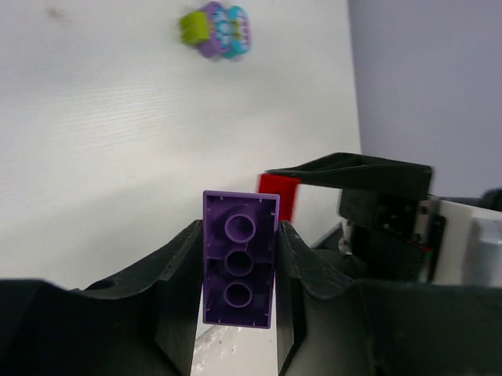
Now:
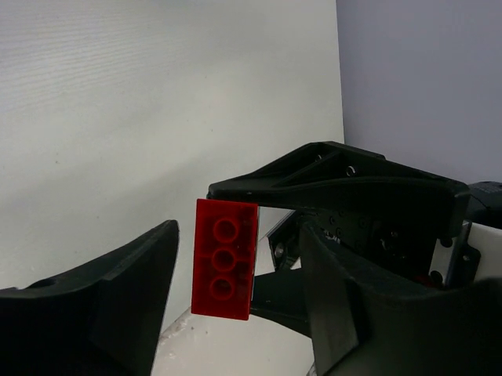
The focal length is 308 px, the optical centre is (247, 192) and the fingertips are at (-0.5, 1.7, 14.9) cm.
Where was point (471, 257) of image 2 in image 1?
[440, 222]
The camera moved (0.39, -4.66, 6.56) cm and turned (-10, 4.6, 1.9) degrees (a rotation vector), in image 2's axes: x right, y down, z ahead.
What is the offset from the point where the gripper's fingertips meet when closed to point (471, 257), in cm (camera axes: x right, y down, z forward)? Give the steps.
In image 1: (440, 222)
Lens distortion: small
With the camera's turn undone = (440, 222) rotated by (10, -4.6, -1.9) degrees = (407, 162)
Disparity in y = 162 − 257 = -95 px
Pixels from centre = 162 − 192 = -30 px
Depth = (focal length × move down − pixels from centre × move ahead) ÷ disparity = (308 × (-4.66) − (-30) × 6.56) ÷ (-95) = (-1435.28 − (-196.8)) ÷ (-95) = -1238.48 ÷ (-95) = 13.0 cm
Right of the camera ≈ 9.6 cm
Down from the camera ≈ 2.8 cm
From the fingertips = (right, down, depth) − fingertips = (9.6, 2.8, 13.0) − (-0.5, 1.7, 14.9) = (10.1, 1.1, -1.9) cm
Is that point where the fingertips would close? no
